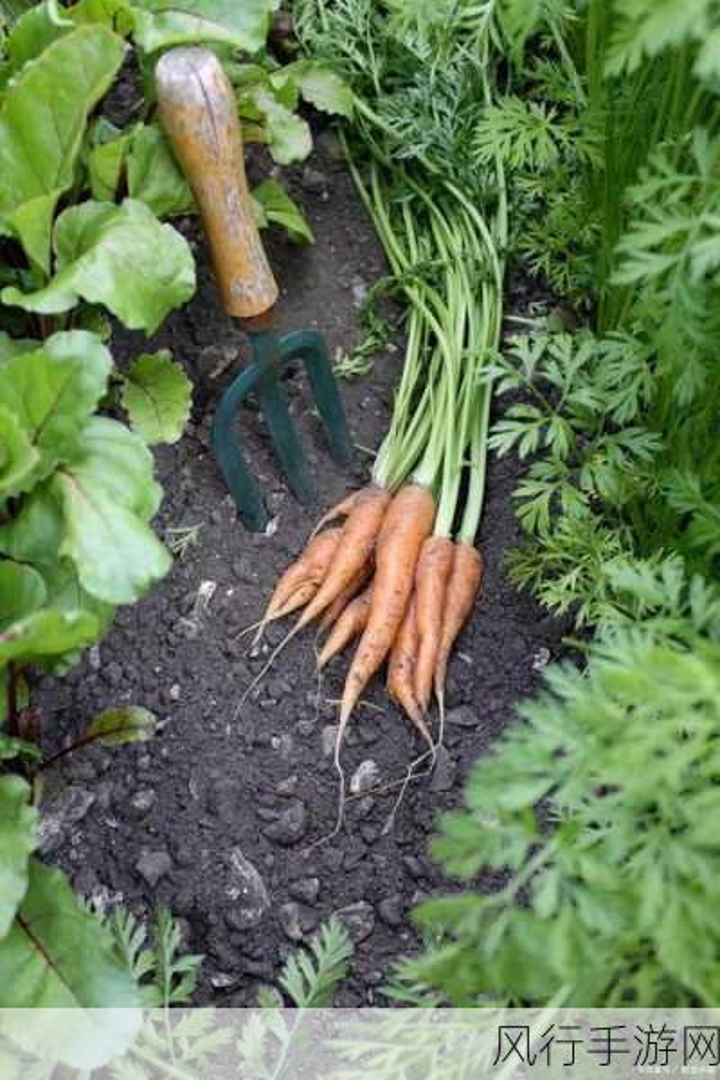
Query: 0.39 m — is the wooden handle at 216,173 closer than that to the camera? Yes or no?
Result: no
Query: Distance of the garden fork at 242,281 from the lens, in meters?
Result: Estimated at 0.926 m.
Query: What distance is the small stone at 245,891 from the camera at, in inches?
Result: Somewhere near 34.4 in.
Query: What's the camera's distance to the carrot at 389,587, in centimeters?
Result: I'd say 94.0 cm.
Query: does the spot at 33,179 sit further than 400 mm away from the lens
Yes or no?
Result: yes
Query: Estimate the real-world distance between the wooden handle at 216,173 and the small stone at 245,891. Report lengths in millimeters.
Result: Around 338 mm.
